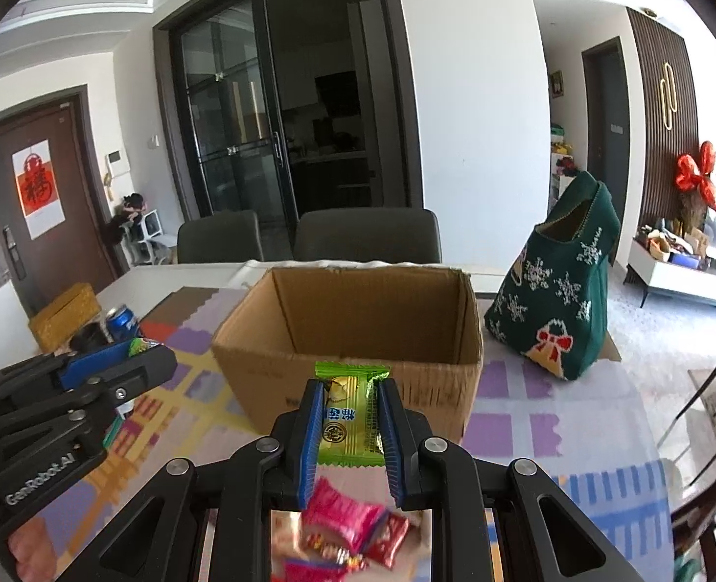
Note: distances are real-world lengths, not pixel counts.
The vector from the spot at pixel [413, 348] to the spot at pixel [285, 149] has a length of 147.5 centimetres.
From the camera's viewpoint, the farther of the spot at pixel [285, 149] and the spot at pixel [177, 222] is the spot at pixel [177, 222].
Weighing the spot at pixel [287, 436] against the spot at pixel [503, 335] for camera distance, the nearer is the spot at pixel [287, 436].
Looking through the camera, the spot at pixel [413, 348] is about 37.6 centimetres away.
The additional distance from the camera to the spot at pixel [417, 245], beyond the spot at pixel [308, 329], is 29.4 centimetres.
